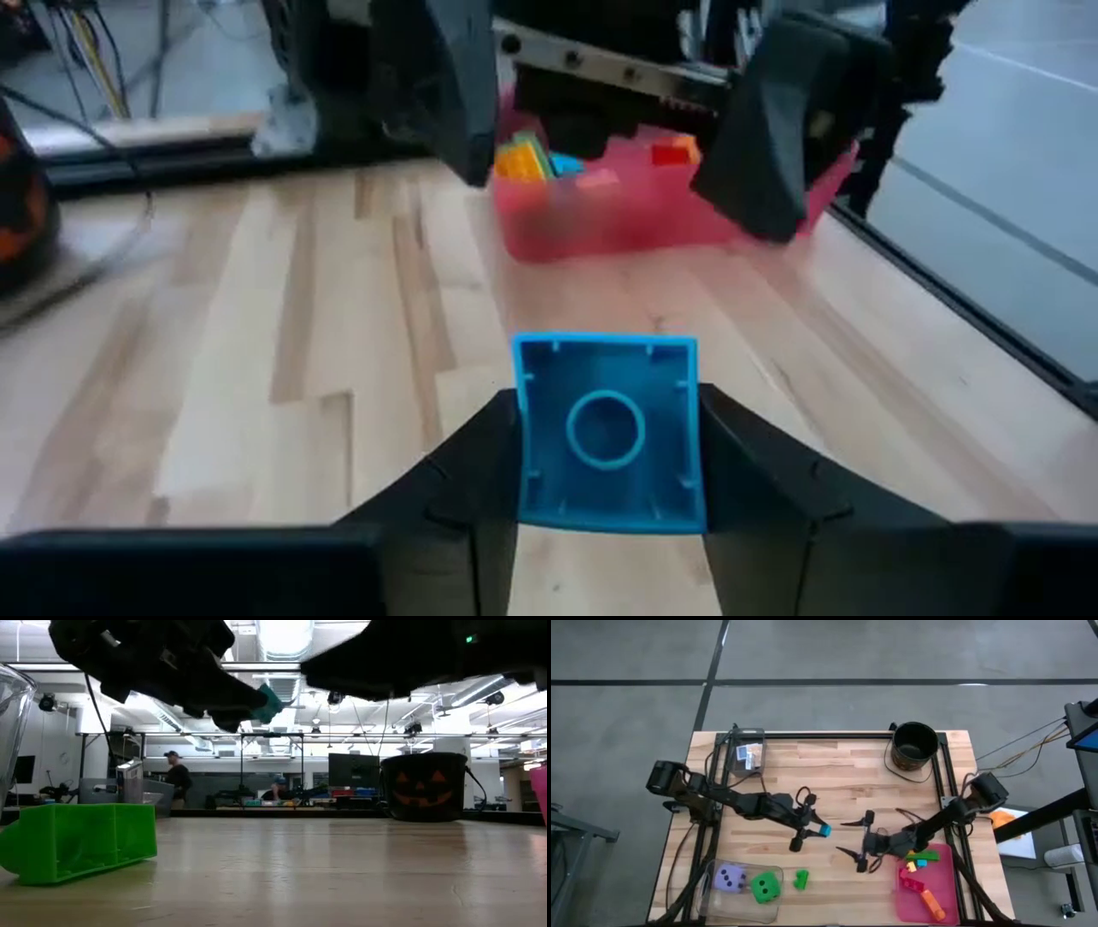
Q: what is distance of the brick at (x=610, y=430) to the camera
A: 8.7 cm.
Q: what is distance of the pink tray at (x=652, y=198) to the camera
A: 36.3 cm.
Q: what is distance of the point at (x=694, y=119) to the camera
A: 19.7 cm.
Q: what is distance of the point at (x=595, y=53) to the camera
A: 17.2 cm.
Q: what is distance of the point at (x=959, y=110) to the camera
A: 281.2 cm.
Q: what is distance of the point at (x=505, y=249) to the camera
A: 39.9 cm.
